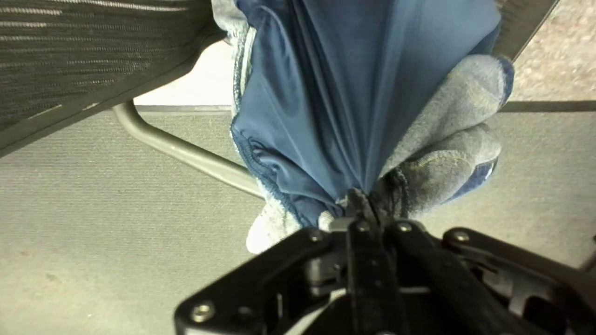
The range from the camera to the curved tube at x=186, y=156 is 40 centimetres.
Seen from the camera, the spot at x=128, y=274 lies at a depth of 151 centimetres.
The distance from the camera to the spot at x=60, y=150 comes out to 122 centimetres.
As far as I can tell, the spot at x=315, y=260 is 12 centimetres from the camera.
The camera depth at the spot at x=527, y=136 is 102 centimetres.
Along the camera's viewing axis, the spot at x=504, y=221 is 118 centimetres out.
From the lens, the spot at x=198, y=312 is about 9 centimetres away.
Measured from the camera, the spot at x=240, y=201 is 127 centimetres away.
